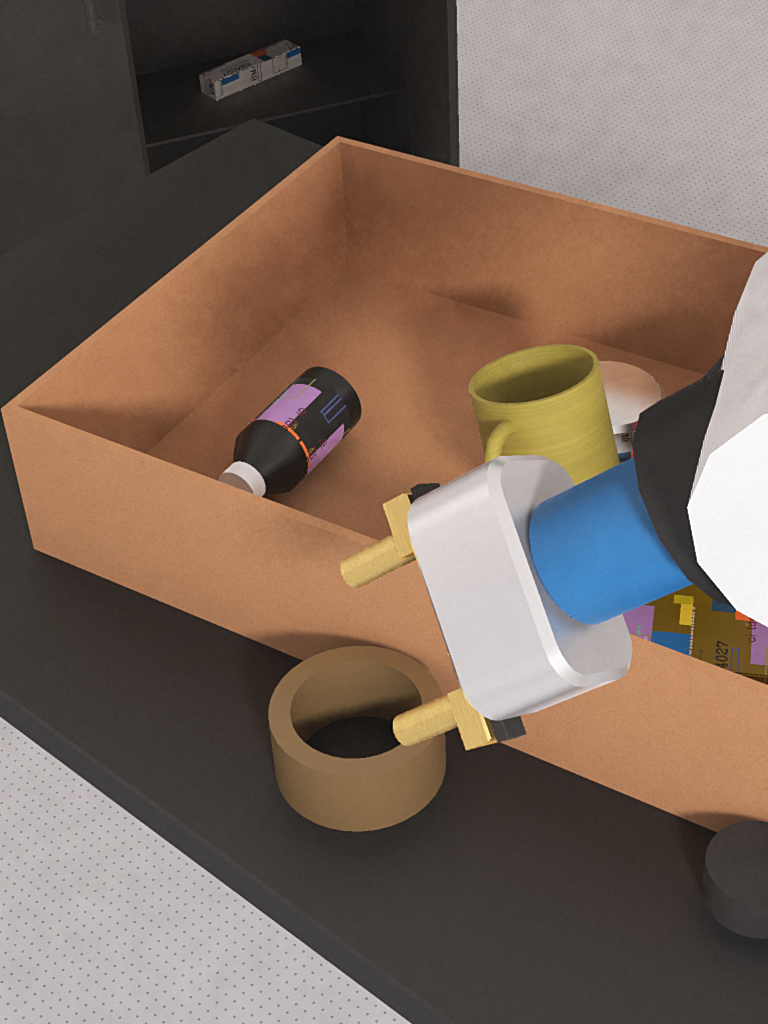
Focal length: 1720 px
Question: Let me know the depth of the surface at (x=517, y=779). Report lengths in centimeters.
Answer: It's 100.0cm away.

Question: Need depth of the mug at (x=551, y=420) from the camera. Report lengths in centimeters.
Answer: It's 107.8cm away.

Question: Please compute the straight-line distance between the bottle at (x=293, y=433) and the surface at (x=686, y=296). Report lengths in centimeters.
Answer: Somewhere around 31.0cm.

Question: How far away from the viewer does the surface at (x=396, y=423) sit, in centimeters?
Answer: 125.7cm from the camera.

